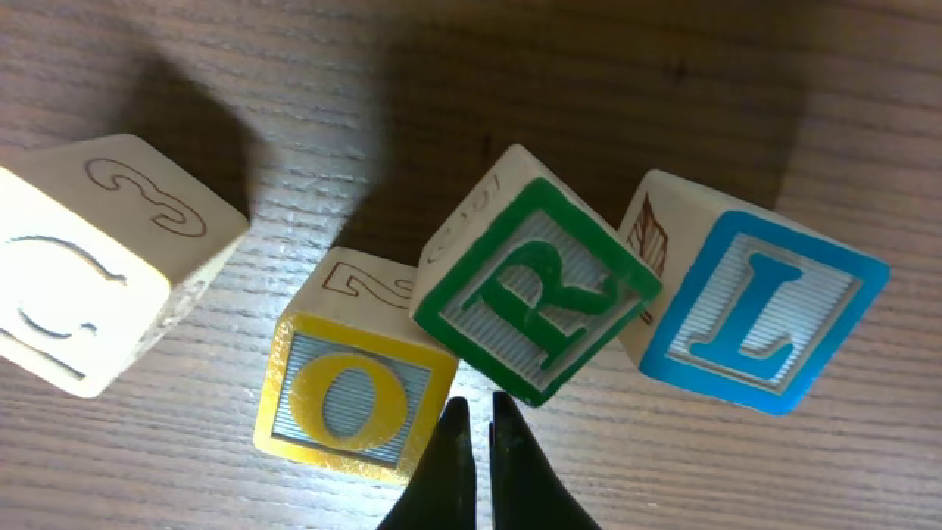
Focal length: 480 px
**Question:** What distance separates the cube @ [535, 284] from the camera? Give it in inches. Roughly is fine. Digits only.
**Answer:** 3

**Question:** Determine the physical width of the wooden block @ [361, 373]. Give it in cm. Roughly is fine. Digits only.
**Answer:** 3

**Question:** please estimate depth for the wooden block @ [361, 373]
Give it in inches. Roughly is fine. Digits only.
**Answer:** 3

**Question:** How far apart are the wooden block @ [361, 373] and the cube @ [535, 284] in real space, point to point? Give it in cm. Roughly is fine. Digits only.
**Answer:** 3

